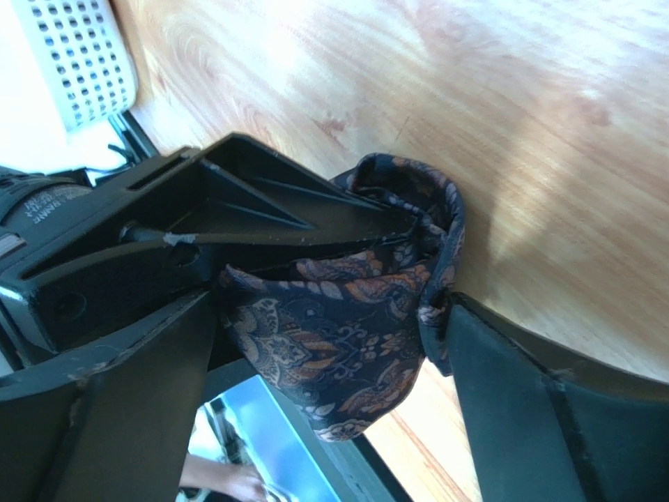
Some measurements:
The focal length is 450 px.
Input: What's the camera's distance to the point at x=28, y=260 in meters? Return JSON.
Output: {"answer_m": 0.116}
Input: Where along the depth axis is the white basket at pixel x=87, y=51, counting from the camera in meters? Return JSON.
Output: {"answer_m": 0.409}
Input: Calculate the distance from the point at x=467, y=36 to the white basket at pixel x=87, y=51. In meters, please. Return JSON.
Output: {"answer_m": 0.411}
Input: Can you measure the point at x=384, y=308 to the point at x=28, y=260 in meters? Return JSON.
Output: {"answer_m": 0.097}
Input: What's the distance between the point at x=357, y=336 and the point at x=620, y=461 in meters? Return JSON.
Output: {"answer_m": 0.085}
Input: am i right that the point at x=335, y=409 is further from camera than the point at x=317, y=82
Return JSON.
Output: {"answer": false}
